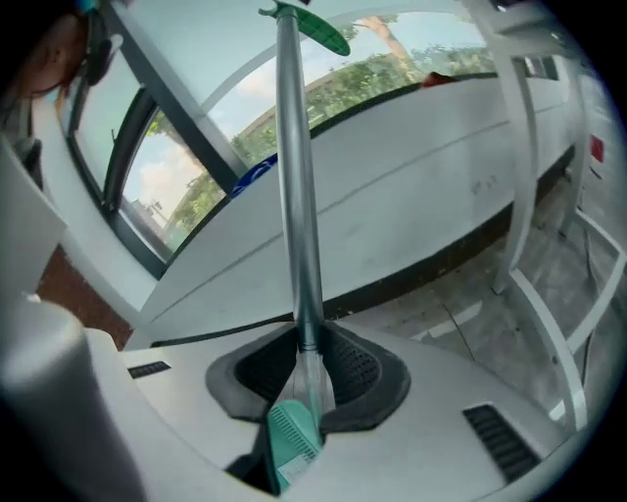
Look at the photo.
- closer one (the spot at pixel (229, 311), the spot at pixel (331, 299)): the spot at pixel (331, 299)
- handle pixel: (299, 197)
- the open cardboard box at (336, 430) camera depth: no open cardboard box in this image
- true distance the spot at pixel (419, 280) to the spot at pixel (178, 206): 1.00m
